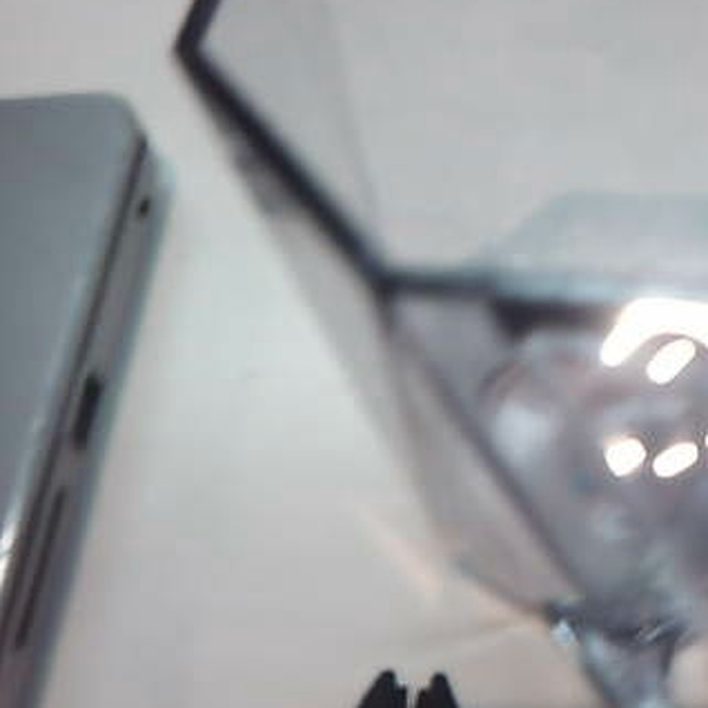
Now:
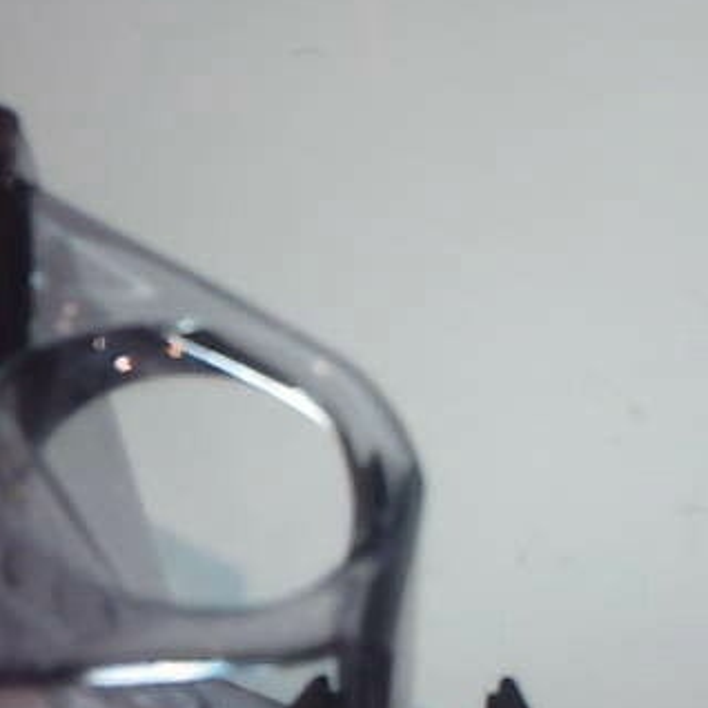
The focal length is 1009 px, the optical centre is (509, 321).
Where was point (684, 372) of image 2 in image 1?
out of view
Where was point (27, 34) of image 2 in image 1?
out of view
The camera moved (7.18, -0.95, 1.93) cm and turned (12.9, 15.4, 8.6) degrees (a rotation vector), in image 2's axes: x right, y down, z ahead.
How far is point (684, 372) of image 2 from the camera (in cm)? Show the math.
In image 1: out of view, so can't triangulate
Estimated depth ≈ 20.8 cm
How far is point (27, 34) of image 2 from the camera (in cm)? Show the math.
In image 1: out of view, so can't triangulate
Estimated depth ≈ 29.4 cm
